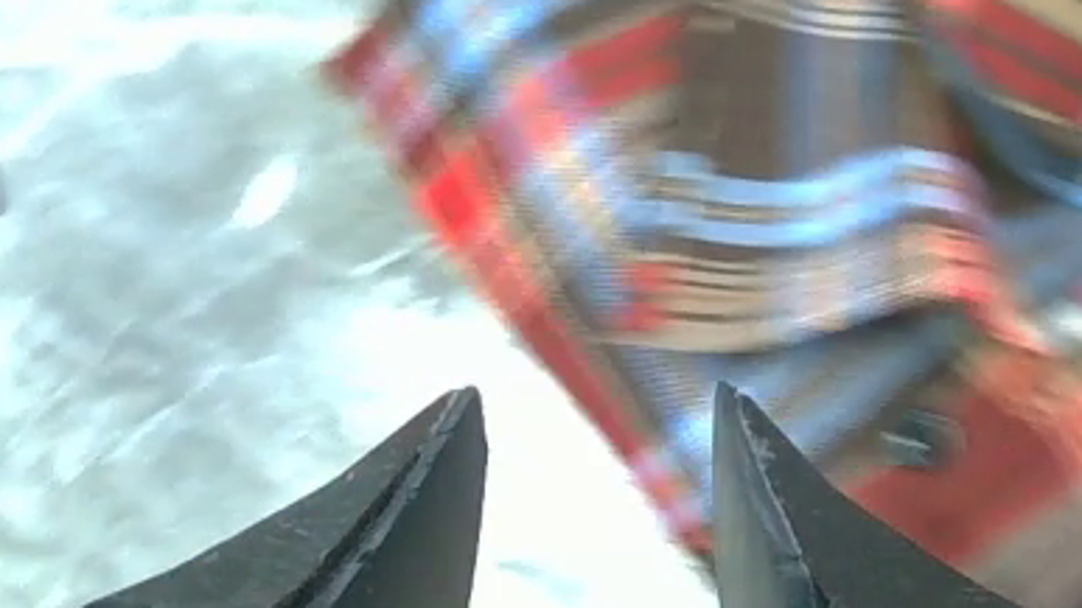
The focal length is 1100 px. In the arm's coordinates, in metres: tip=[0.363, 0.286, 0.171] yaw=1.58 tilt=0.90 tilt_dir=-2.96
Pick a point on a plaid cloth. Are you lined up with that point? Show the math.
Plaid cloth: at (999, 88)
Where the gripper would land if it went straight down: (701, 371)
Offset right in the picture ≈ 0.064 m
Offset up in the picture ≈ 0.061 m
Picture right, in the arm's axes = (cos(yaw), sin(yaw)) = (cos(1.58), sin(1.58)) = (-0.009, 1.000)
Picture up, in the arm's axes = (-sin(yaw), cos(yaw)) = (-1.000, -0.009)
Move = offset right × picture right + offset up × picture up = 0.064 × (-0.009, 1.000) + 0.061 × (-1.000, -0.009) = (-0.062, 0.063) m
Goal = tip + move = (0.363, 0.286) + (-0.062, 0.063) = (0.301, 0.349) m
Length of the move = √((-0.062)² + 0.063²) = 0.088 m
Lined up (within 0.02 m)? 0.088 ≥ 0.02, so no
